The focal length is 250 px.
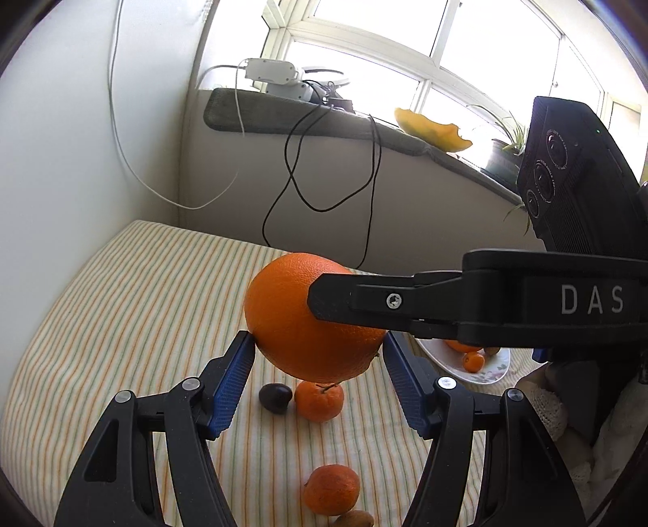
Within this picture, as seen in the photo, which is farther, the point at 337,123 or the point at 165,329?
the point at 337,123

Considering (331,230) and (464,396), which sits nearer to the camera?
(464,396)

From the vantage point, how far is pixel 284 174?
43.6 cm

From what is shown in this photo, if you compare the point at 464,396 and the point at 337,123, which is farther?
the point at 337,123

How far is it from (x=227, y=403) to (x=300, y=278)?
0.06 meters

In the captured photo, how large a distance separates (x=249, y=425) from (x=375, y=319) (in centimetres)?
14.1

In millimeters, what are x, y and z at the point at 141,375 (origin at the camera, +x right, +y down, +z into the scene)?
(-143, 84, 149)

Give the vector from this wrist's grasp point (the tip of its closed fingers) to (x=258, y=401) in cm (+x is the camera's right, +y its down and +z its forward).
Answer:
(-4.7, 6.7, 4.1)

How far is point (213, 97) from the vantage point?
0.34 metres

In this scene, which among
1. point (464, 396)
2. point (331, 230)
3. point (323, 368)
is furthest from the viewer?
point (331, 230)

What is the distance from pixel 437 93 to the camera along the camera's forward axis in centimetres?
91.3

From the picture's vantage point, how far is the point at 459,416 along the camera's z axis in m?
0.06

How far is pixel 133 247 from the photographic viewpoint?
24.9cm

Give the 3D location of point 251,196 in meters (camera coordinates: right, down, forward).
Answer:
(-0.133, -0.144, 0.461)

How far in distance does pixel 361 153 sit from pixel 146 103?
37.3 cm

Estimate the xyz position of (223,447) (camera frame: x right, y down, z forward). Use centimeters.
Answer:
(-6.7, 12.4, 13.2)

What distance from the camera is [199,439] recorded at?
50mm

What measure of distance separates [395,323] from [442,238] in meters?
0.53

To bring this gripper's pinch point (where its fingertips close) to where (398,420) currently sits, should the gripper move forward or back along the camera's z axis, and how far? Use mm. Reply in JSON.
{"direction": "forward", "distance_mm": 53}

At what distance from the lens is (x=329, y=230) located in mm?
514

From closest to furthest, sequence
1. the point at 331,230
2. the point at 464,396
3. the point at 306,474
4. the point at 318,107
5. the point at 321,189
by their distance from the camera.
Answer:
the point at 464,396
the point at 306,474
the point at 318,107
the point at 321,189
the point at 331,230

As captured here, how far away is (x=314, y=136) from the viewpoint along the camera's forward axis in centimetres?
39.4

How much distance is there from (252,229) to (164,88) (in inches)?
13.28

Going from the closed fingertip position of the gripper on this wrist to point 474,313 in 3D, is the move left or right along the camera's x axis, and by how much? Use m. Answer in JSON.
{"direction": "right", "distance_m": 0.031}

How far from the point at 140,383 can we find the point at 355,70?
129.8 cm

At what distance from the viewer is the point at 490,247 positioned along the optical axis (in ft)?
1.79

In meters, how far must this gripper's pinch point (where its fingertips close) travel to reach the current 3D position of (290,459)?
0.10
